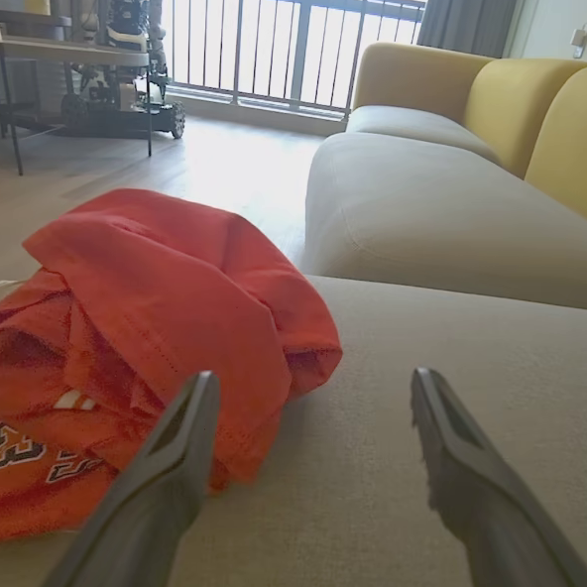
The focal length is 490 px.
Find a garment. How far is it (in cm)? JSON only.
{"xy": [165, 295], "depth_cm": 21.4}
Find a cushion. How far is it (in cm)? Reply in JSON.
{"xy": [424, 219], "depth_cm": 79.7}
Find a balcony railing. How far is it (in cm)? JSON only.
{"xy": [266, 41], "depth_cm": 359.5}
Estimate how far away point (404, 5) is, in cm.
338.4
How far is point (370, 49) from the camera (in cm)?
268.9
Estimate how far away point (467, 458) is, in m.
0.078
